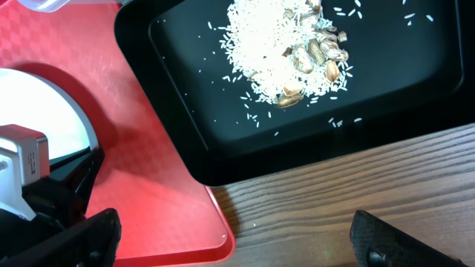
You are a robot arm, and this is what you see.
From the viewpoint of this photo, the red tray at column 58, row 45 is 26.5 cm away.
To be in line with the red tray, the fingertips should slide 19.8 cm to the left.
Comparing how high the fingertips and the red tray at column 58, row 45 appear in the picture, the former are lower.
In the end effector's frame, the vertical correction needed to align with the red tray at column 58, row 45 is 5.0 cm up.
